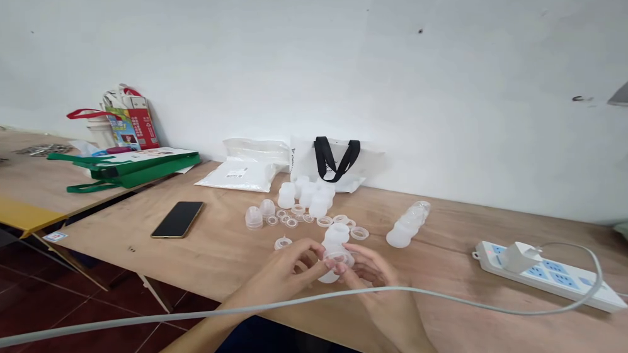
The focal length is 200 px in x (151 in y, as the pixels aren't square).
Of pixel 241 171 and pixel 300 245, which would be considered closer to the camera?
pixel 300 245

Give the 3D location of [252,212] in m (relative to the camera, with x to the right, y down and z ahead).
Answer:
(-0.156, 0.120, 0.487)

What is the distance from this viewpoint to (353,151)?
0.59m

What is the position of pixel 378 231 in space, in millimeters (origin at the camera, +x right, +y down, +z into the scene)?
(171, 198, 569)

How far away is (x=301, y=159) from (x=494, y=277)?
0.57 m

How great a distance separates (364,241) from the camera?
522mm

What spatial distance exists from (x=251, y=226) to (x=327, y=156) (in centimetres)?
32.0

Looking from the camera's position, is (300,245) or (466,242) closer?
(300,245)

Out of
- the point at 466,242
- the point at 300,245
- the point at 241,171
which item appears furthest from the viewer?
the point at 241,171

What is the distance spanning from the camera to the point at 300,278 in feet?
0.82

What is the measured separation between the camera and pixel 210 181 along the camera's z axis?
0.67m

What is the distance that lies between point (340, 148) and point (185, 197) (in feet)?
1.71

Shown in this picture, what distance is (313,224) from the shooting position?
0.55 metres

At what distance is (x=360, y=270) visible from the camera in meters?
0.31

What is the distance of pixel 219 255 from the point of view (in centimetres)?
41.6

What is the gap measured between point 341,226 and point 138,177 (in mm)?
690

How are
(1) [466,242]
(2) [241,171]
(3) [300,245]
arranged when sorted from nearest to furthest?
1. (3) [300,245]
2. (1) [466,242]
3. (2) [241,171]

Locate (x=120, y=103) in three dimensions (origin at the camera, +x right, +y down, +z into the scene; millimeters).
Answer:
(-729, -364, 677)

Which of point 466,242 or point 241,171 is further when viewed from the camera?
point 241,171

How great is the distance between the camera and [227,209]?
56.6cm

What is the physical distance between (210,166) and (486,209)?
1083 mm

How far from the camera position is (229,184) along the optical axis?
25.71 inches

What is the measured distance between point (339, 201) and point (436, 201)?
0.38m
